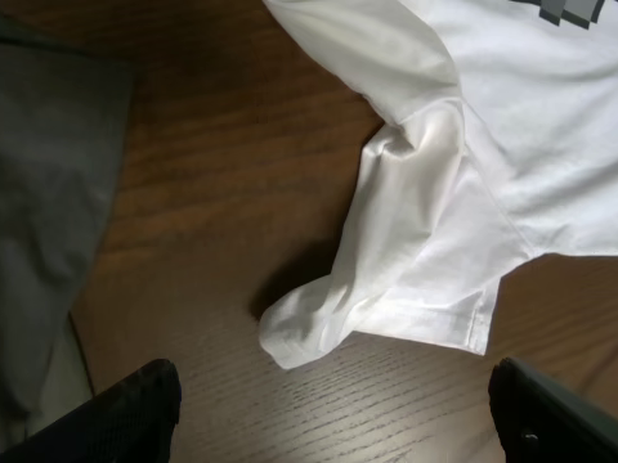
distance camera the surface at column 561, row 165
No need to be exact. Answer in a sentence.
The estimated depth of the surface at column 561, row 165 from the camera is 27 centimetres.
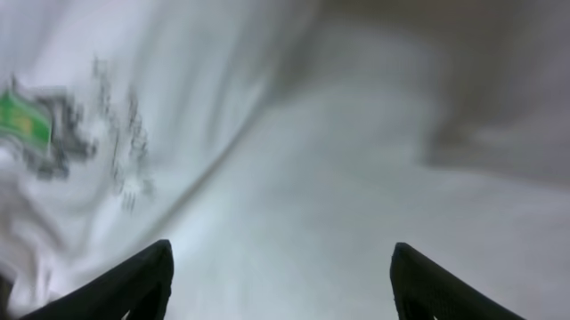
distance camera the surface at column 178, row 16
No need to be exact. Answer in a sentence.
The estimated depth of the surface at column 178, row 16 from the camera is 15 centimetres.
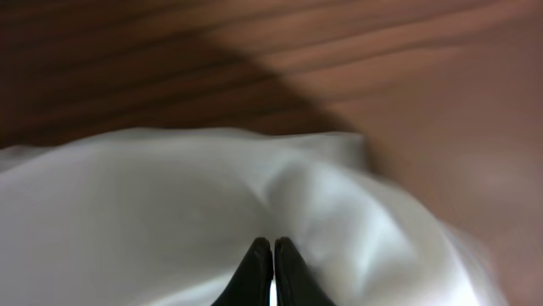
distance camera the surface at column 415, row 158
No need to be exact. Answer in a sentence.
The estimated depth of the surface at column 415, row 158 from the camera is 18 centimetres.
